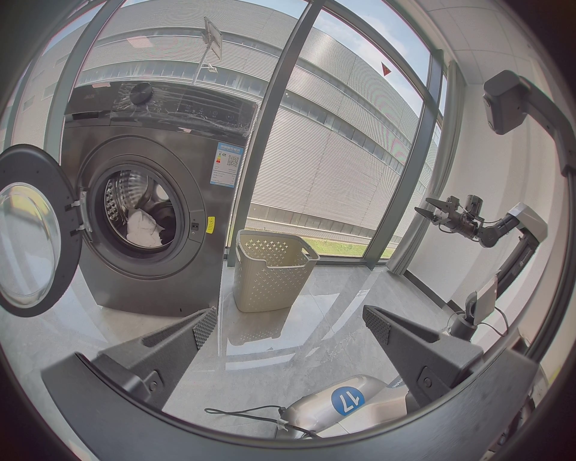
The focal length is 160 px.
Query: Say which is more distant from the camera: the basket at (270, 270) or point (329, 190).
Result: Point (329, 190)
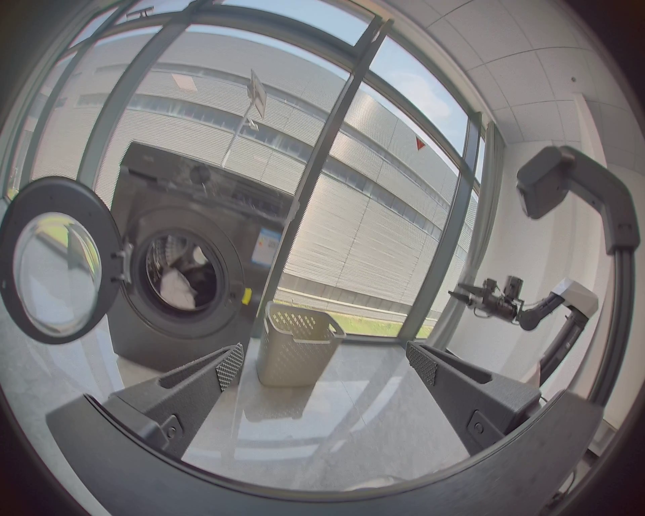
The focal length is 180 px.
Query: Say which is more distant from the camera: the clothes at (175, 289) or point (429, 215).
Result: Point (429, 215)
